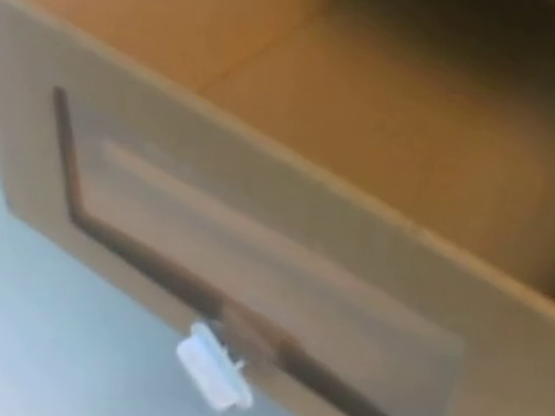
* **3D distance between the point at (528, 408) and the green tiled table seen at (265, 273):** not in frame
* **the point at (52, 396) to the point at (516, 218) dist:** 0.252m
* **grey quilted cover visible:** no
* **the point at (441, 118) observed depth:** 0.542m
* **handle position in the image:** (214, 372)
